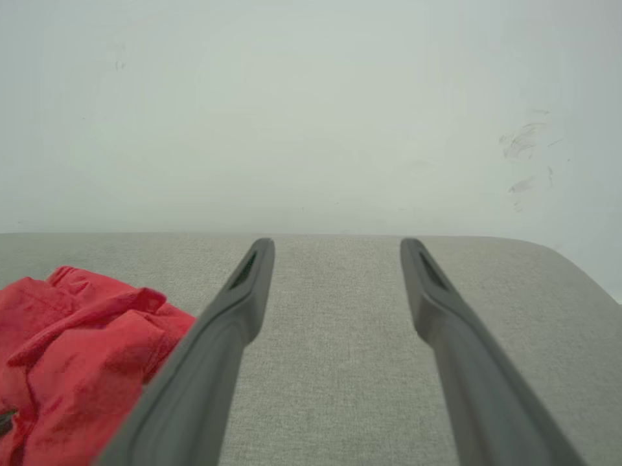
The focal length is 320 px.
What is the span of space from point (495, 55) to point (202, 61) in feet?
1.653

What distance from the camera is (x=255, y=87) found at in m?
0.565

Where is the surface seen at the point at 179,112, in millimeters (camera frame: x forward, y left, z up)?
(598, 244, 226)

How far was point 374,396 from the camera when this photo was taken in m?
0.246

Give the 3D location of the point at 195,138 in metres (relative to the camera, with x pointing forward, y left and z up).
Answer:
(0.618, 0.222, 0.183)

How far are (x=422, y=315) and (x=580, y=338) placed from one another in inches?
12.98

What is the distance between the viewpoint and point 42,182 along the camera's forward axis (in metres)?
0.699

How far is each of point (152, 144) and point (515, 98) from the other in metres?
0.685

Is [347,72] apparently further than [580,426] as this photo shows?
Yes

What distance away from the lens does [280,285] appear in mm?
367

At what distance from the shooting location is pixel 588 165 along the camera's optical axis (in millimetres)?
566

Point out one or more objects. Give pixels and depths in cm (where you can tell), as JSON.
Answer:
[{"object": "garment", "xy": [68, 350]}, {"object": "pale wall", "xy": [335, 97], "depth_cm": 56.0}]

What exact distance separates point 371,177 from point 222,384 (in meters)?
0.587

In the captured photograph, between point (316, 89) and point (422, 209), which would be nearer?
point (316, 89)

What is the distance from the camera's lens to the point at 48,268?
429 mm

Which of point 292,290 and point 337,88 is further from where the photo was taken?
point 337,88

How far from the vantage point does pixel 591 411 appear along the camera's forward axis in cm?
22.6

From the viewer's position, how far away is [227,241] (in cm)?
48.7
